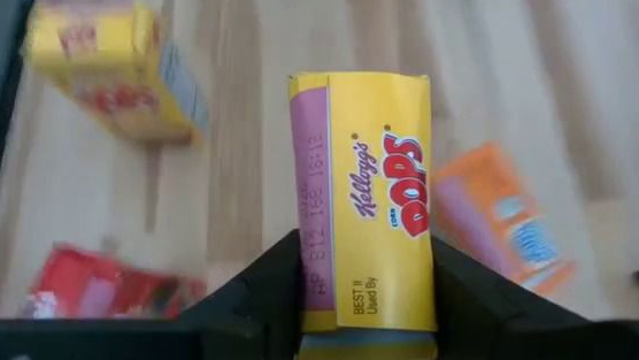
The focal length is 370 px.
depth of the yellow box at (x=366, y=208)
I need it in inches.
The yellow box at (x=366, y=208) sits about 3.4 in away.

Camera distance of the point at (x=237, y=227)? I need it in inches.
Close to 12.0 in.

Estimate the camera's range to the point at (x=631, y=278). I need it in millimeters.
That's 288 mm.

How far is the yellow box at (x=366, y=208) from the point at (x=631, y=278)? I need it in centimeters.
Estimated: 31.8 cm.

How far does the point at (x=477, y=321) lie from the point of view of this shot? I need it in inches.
Close to 2.5 in.

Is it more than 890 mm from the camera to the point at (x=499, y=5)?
Nope.

